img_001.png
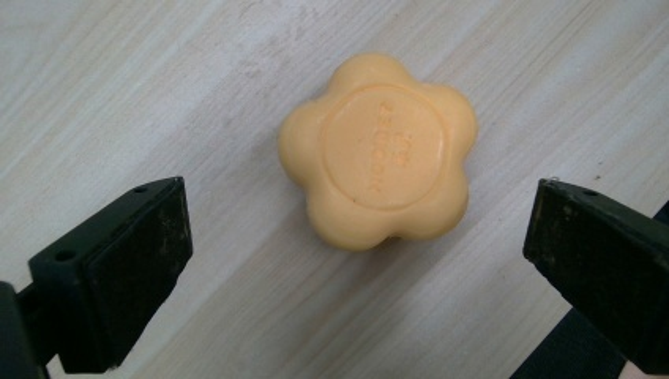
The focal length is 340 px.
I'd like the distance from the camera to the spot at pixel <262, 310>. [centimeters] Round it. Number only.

13

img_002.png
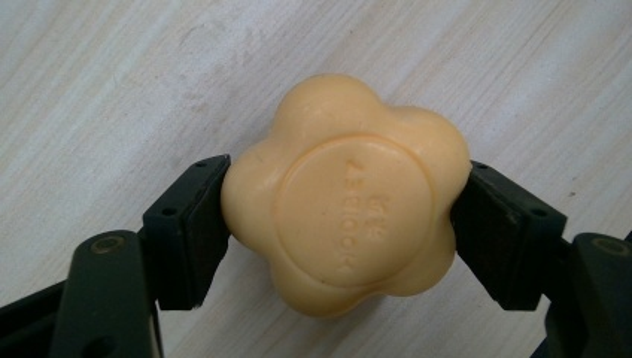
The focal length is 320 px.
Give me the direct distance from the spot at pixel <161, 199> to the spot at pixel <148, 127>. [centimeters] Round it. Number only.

6

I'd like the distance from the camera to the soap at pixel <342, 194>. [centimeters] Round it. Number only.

7

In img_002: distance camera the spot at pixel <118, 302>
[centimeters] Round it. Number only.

5

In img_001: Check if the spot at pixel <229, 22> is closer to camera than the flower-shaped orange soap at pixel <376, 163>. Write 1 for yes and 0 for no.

0

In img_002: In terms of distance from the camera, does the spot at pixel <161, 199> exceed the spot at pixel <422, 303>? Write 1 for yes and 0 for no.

0

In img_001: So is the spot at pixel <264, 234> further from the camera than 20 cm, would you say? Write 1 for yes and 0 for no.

0

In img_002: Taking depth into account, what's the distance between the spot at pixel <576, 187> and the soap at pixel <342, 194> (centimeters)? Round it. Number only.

11

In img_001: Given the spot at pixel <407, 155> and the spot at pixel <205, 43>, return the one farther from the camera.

spot at pixel <205, 43>

